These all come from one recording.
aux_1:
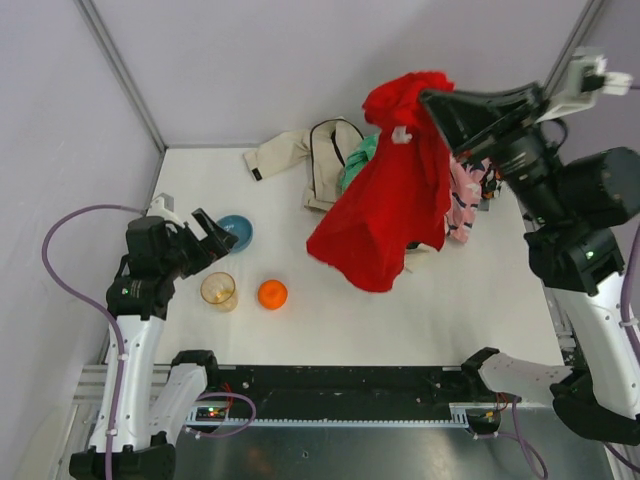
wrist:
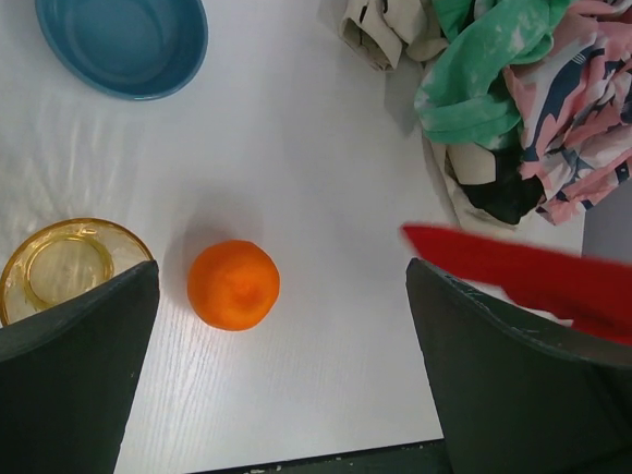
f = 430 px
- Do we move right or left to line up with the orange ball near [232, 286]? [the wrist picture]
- left
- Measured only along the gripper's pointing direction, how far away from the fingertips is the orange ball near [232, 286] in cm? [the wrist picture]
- 8.6 cm
